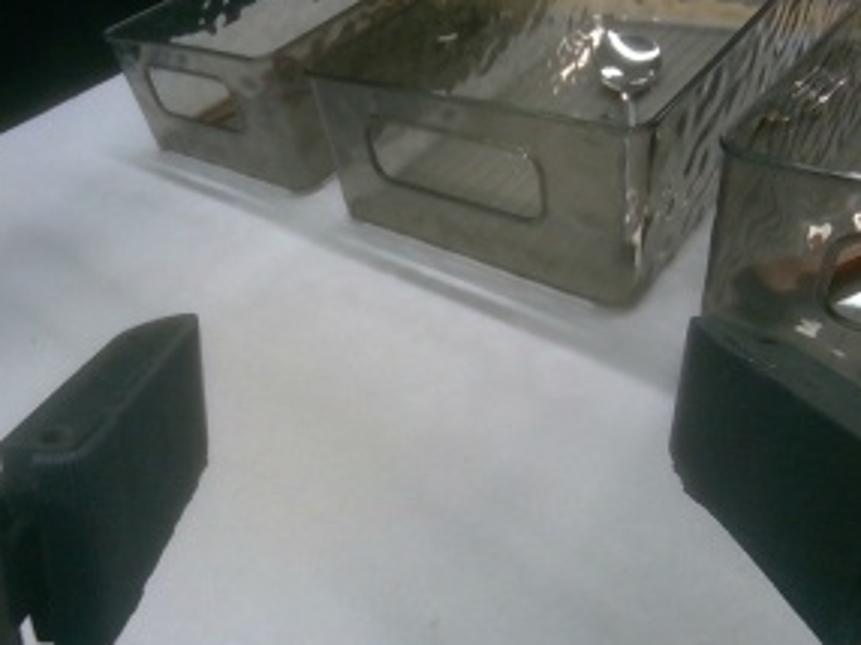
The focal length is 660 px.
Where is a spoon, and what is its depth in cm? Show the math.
Pixel: (630, 52)
Opposite edges: (598, 64), (651, 85)
Span in pixels = √((651 − 598)² + (85 − 64)²) = 57 px
True span ≈ 3.1 cm
Distance from the camera = focal length × true span ÷ span in pixels = 660 × 3.1 ÷ 57 = 35.9 cm
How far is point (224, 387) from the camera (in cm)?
25.9
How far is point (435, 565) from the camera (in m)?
0.189
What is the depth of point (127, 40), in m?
0.369
